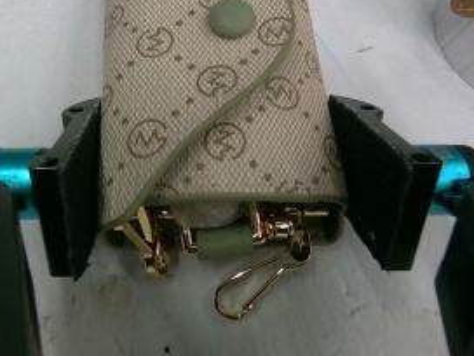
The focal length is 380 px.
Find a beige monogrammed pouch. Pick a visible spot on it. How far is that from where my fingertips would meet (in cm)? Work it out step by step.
Where the fingertips would meet: pixel (217, 175), depth ~ 11.2 cm
Beige monogrammed pouch: pixel (216, 135), depth ~ 7.2 cm
Forward = object depth - fingertip depth = 7.2 - 11.2 = -4.0 cm
Right of the fingertips ~ -0.3 cm
Down from the fingertips ~ -1.1 cm
Distance = sqrt(forward**2 + right**2 + down**2) = sqrt((-4.0)**2 + (-0.3)**2 + (-1.1)**2) = 4.2 cm
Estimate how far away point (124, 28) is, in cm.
8.4
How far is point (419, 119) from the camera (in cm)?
11.4
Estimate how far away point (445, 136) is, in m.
0.112
